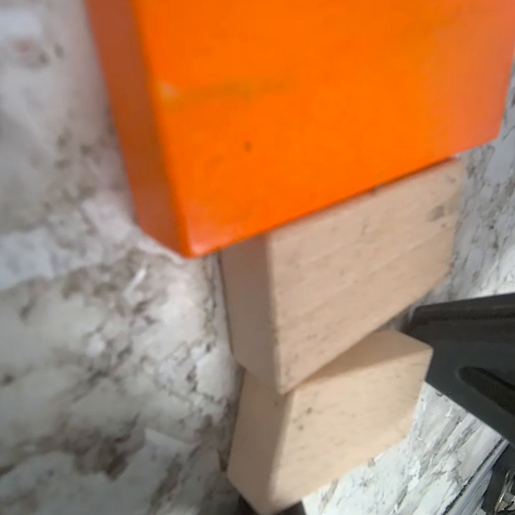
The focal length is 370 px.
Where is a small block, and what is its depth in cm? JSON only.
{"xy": [309, 433], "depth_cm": 7.6}
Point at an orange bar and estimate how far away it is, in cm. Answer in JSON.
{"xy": [298, 84], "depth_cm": 4.9}
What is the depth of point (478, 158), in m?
0.121
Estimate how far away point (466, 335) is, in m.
0.101
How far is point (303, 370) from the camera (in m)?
0.068
